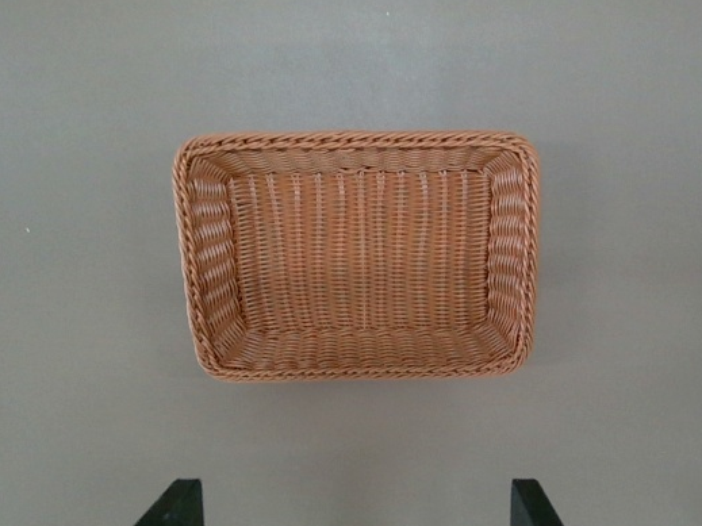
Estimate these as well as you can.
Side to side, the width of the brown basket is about 24.1 cm.
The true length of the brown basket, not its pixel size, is 34.2 cm.
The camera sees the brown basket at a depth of 56.6 cm.
